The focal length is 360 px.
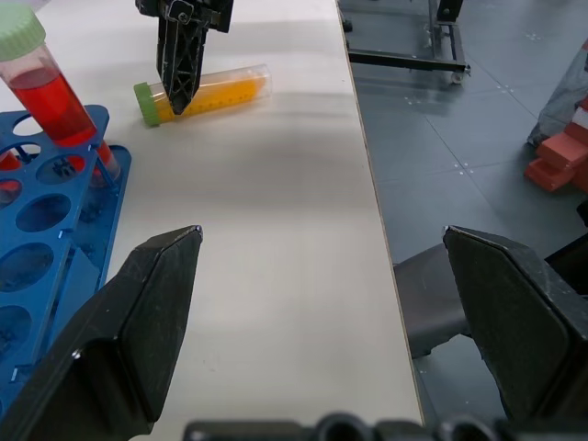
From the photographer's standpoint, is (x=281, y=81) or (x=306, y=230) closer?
(x=306, y=230)

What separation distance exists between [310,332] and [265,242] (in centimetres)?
6.6

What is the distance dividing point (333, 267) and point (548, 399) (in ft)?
0.517

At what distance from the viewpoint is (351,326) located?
0.644 ft

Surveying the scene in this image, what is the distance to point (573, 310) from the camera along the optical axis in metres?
0.062

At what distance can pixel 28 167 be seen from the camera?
215 mm

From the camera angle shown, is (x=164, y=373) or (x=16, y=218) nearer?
(x=164, y=373)

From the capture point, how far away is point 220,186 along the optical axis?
265 millimetres

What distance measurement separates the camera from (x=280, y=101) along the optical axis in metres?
0.333

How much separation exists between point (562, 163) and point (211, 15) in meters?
1.334

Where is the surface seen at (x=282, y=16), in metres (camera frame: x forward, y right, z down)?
(0.460, -0.014, -0.262)

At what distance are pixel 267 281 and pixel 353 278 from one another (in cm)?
5.0

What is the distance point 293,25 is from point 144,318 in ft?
1.496

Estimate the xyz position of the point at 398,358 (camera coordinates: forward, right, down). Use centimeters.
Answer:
(18.4, 5.3, 7.0)

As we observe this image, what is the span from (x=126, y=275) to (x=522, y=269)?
77mm

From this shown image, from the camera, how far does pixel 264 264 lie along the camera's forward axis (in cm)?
22.3

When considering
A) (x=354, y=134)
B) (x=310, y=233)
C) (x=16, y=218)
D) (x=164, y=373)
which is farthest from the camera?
(x=354, y=134)

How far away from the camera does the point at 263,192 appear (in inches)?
10.27

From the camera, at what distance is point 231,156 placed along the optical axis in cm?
28.5

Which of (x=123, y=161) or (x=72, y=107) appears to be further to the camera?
(x=123, y=161)

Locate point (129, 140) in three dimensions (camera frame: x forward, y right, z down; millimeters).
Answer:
(299, -136, -67)

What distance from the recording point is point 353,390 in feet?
0.577

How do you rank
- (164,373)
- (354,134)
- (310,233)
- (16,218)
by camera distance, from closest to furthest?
(164,373) → (16,218) → (310,233) → (354,134)
